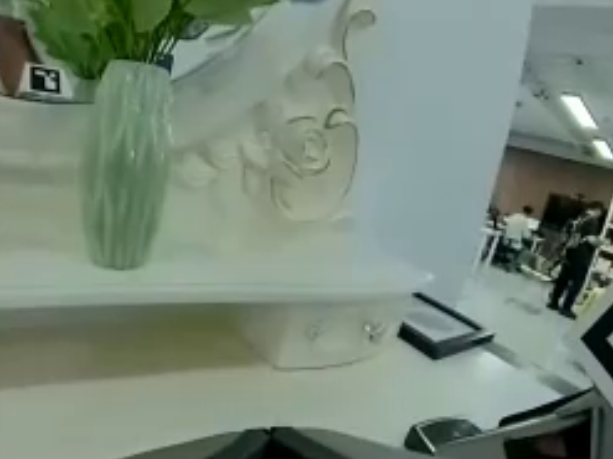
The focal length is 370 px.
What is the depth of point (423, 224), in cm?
62.4
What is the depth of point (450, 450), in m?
0.199
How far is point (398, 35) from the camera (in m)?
0.422
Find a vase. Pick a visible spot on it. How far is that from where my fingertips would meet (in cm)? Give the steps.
Where the fingertips would meet: at (283, 424), depth ≈ 11.0 cm
Vase: at (130, 120), depth ≈ 19.9 cm
Ahead = object depth − fingertip depth = 19.9 − 11.0 = 8.9 cm
Right of the fingertips ≈ -8.0 cm
Down from the fingertips ≈ -12.8 cm
Distance = √(ahead² + right² + down²) = √(8.9² + (-8.0)² + (-12.8)²) = 17.5 cm
